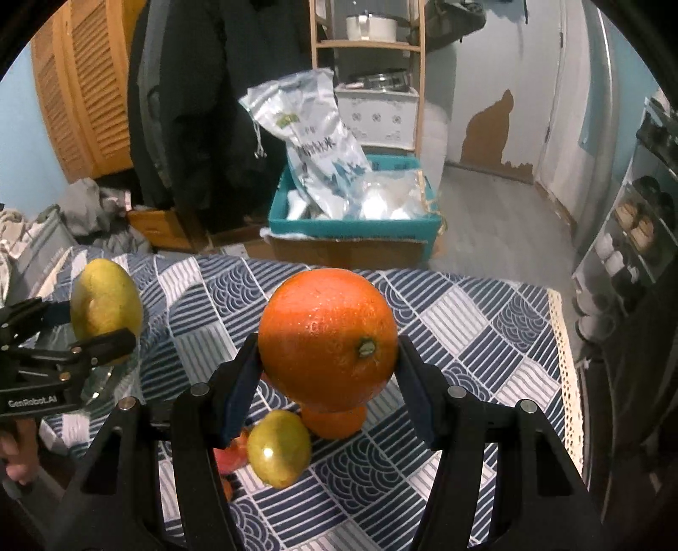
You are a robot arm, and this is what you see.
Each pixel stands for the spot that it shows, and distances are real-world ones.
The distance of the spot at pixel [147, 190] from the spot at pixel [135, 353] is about 0.547 metres.
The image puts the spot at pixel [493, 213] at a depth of 1.085 metres.
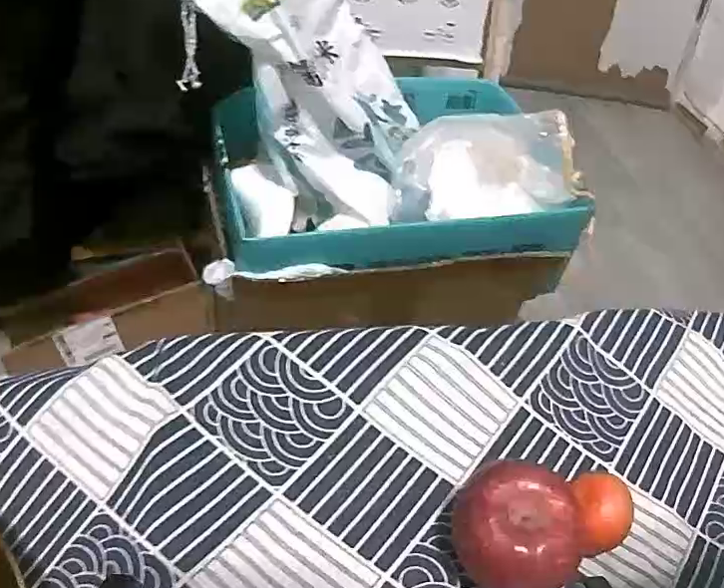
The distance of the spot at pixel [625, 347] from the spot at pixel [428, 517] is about 0.195 metres.
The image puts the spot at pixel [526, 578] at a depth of 0.260 metres.
